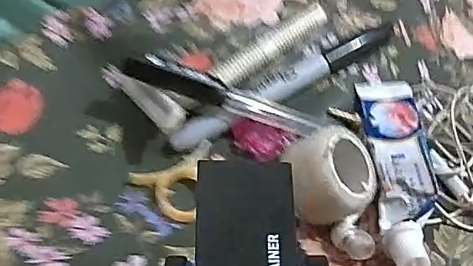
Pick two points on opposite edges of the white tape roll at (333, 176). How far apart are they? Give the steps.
Actual span ~ 3.7 cm
Edge pixels: (317, 131), (343, 217)
Apparent span = sqrt((343 - 317)**2 + (217 - 131)**2) = 90 px
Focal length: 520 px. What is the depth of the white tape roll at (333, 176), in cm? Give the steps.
Depth = focal length * actual span / apparent span = 520 * 3.7 / 90 = 21.4 cm
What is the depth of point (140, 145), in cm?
22.6
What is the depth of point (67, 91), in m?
0.23
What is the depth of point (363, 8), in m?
0.29
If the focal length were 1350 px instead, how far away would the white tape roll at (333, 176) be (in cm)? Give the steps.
Depth = focal length * actual span / apparent span = 1350 * 3.7 / 90 = 55.5 cm
